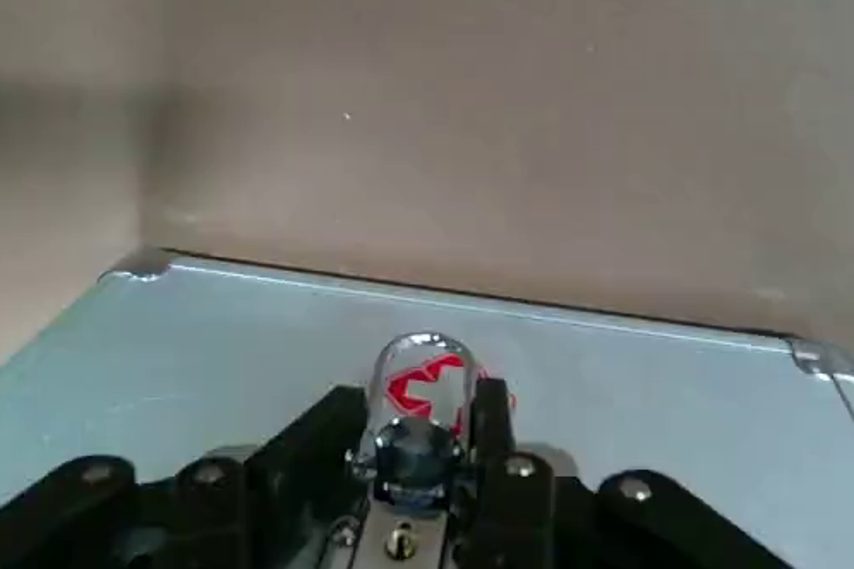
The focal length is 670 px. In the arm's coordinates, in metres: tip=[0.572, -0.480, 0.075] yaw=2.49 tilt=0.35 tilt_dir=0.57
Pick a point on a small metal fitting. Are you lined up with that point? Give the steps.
Small metal fitting: at (414, 455)
Where the gripper would land: (417, 413)
Gap right in the picture: about 0.004 m
Gap up in the picture: about 0.010 m (measured in the arm's xy plane; from this camera angle, the point appears below the landing spot)
Picture right, in the arm's axes = (cos(yaw), sin(yaw)) = (cos(2.49), sin(2.49)) = (-0.795, 0.606)
Picture up, in the arm's axes = (-sin(yaw), cos(yaw)) = (-0.606, -0.795)
Move = gap right * picture right + gap up * picture up = 0.004 * (-0.795, 0.606) + 0.010 * (-0.606, -0.795) = (-0.009, -0.006) m
New position = tip + move = (0.572, -0.480) + (-0.009, -0.006) = (0.563, -0.486) m
Distance to move = sqrt((-0.009)^2 + (-0.006)^2) = 0.011 m
Lined up (within 0.02 m)? 0.011 < 0.02, so yes
